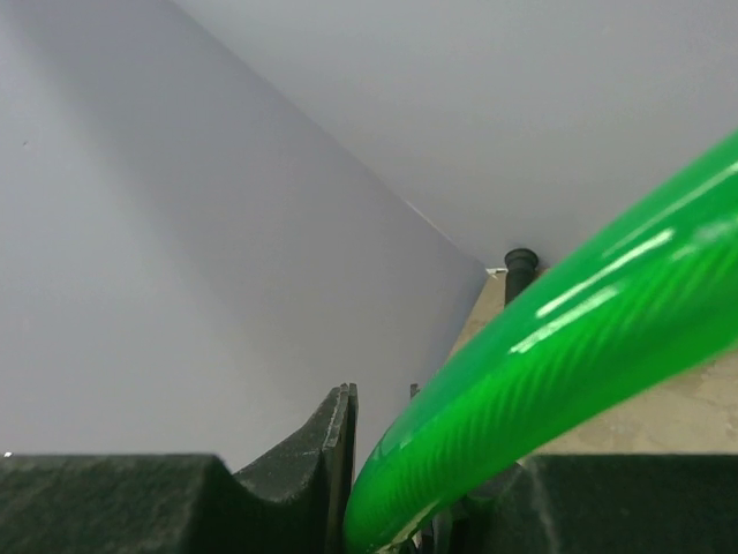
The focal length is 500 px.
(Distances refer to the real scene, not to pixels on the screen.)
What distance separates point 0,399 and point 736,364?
841 millimetres

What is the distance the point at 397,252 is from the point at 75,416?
536 mm

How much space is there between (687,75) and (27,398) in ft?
2.665

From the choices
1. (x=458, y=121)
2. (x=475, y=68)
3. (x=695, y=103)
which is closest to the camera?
(x=695, y=103)

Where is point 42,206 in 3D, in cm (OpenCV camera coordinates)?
(-42.4, -9.2, 66.6)

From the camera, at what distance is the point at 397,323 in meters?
0.877

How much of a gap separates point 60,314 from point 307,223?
1.195 ft

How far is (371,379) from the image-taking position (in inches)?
33.55

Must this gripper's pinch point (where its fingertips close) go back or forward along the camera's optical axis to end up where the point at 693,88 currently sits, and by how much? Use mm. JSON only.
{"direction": "forward", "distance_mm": 268}

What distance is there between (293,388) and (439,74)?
50.6cm

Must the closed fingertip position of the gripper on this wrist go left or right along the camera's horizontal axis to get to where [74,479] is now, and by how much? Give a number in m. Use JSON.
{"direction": "left", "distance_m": 0.024}

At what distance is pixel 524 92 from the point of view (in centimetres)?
52.8

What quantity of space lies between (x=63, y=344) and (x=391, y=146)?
0.530 meters

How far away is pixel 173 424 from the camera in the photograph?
0.721 m

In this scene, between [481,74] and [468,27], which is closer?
[468,27]

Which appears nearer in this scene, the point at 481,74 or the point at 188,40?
the point at 481,74

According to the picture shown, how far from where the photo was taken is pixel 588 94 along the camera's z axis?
1.579 feet

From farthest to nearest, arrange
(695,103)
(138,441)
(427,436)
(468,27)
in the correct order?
(138,441), (468,27), (695,103), (427,436)

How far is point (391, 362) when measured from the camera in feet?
2.852

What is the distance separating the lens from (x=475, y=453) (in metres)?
0.060

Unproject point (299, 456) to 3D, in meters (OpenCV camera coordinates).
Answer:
(-0.012, 0.031, 0.088)

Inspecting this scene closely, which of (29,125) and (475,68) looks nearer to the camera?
(475,68)

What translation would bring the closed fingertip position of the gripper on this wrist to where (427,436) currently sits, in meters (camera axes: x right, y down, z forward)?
(0.003, -0.017, -0.082)

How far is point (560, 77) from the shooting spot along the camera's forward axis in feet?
1.586

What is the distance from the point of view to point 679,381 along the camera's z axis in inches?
20.01

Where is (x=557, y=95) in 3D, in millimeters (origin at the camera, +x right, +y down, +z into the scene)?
(193, -186, 504)

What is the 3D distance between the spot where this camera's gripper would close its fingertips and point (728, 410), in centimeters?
46.4
